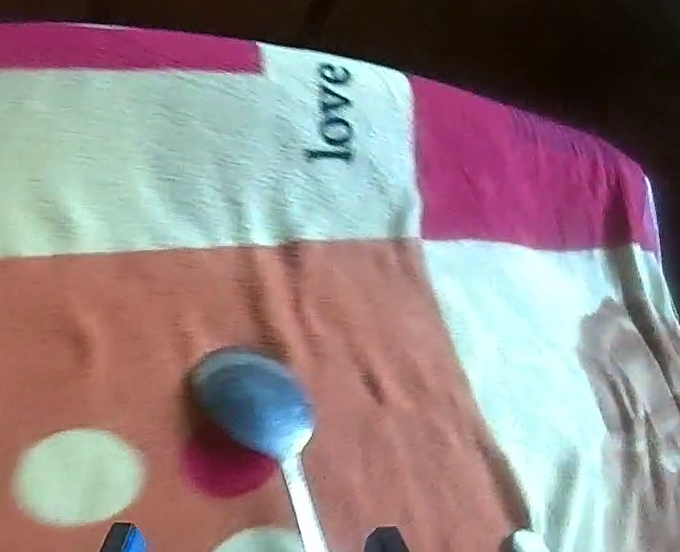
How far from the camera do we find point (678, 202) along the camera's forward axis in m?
0.708

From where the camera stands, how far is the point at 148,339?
0.192m

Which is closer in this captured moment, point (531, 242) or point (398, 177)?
point (398, 177)

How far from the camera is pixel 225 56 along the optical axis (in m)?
0.249

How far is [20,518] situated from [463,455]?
0.166 m

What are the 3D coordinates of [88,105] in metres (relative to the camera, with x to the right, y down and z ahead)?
(-0.100, -0.076, 0.215)

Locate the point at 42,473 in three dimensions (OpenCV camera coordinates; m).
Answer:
(-0.088, 0.056, 0.145)

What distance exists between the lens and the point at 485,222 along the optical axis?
0.315m

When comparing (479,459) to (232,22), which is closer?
(479,459)

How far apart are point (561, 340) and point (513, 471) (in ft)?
0.339

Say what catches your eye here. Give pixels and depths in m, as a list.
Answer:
- metal spoon (316, 542): 0.168 m

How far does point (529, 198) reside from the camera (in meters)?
0.340

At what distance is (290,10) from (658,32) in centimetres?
53.5

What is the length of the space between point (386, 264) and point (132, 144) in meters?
0.125

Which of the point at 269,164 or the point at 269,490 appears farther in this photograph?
the point at 269,164

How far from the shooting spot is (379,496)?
0.190 meters

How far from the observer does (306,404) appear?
0.636ft

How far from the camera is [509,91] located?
0.870 meters
